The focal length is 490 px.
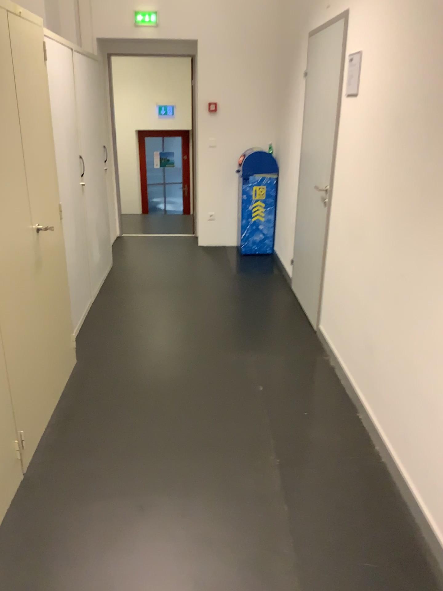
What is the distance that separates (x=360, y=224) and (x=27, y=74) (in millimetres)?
1767

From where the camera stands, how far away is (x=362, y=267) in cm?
260

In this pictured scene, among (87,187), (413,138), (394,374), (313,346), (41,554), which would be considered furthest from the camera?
(87,187)

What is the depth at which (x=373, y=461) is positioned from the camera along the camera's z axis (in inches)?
88.3

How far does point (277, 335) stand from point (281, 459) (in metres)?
1.32

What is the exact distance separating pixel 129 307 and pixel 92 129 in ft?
5.01

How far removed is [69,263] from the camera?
288 cm

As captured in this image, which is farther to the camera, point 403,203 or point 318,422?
point 318,422

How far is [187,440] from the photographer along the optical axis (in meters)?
2.37

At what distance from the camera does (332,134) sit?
3105 mm

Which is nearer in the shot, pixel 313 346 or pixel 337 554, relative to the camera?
pixel 337 554

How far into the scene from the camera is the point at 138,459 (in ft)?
7.31

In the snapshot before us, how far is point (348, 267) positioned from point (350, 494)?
1265 millimetres

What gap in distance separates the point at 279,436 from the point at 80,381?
1195mm

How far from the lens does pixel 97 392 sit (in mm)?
2748

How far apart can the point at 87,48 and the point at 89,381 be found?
278cm

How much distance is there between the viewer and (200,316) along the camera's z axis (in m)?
3.77

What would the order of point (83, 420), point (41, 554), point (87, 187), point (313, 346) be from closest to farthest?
point (41, 554)
point (83, 420)
point (313, 346)
point (87, 187)

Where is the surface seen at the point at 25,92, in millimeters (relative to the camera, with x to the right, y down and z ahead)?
(-851, -857, 2156)

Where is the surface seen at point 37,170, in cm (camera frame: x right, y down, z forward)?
(-85, -55, 228)

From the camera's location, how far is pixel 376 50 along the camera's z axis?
7.81ft

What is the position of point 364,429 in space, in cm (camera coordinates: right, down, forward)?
(72, 70, 246)

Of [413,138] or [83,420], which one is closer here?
[413,138]
